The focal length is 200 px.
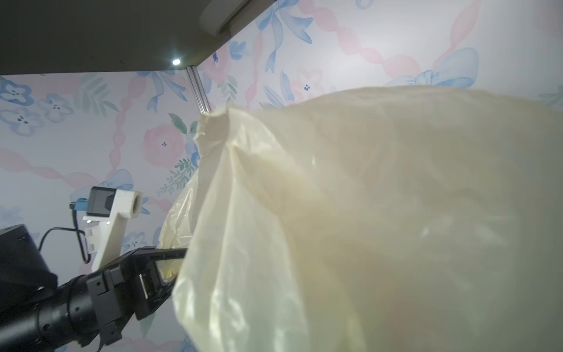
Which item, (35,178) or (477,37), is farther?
(35,178)

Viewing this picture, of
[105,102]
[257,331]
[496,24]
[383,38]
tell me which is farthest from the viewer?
[105,102]

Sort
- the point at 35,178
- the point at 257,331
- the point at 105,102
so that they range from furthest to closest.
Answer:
1. the point at 105,102
2. the point at 35,178
3. the point at 257,331

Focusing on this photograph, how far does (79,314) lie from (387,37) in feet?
1.992

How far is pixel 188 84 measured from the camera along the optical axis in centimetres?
76.7

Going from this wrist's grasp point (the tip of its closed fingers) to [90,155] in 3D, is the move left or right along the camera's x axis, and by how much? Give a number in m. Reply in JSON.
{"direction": "left", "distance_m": 0.481}

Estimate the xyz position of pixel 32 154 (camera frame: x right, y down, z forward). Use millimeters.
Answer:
(-557, -50, 469)

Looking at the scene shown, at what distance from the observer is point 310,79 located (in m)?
0.524

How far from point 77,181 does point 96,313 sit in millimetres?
502

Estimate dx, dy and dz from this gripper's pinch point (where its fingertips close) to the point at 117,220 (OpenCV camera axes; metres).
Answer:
(-0.166, -0.004, 0.128)

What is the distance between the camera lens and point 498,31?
0.309m

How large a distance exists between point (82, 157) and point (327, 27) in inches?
27.40

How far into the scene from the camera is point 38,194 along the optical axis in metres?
0.468

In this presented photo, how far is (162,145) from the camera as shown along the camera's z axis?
0.688m

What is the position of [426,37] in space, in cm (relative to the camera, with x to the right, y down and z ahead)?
(29.6, -24.0, 36.4)

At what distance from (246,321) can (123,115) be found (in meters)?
0.691

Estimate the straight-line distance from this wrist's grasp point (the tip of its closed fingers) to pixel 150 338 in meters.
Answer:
0.807

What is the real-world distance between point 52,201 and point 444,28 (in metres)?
0.902

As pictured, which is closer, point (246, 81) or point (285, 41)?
point (285, 41)

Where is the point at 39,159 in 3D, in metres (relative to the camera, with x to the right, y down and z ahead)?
(-0.548, -0.040, 0.475)

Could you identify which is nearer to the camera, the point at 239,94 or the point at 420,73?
the point at 420,73

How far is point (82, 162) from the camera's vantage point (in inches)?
20.96

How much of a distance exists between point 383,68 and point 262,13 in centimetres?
35.9

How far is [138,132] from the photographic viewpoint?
2.081 ft

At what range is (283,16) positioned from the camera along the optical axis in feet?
1.691

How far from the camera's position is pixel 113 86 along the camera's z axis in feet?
1.938

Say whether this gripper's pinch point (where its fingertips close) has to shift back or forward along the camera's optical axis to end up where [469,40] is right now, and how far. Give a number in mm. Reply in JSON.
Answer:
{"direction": "forward", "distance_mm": 236}
